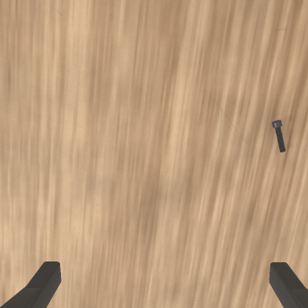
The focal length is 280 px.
Input: what move, relative to the hand itself, reaches the bolt at (279, 135)
Round it.
Output: 10 cm to the right, 5 cm up, 13 cm forward
